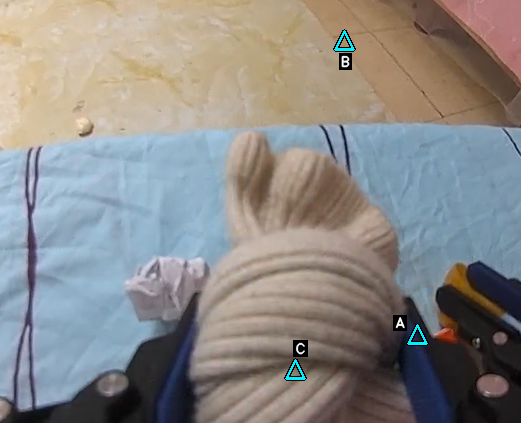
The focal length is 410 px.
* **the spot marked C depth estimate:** 0.09 m
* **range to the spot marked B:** 1.52 m
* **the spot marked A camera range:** 0.10 m
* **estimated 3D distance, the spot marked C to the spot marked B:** 1.63 m
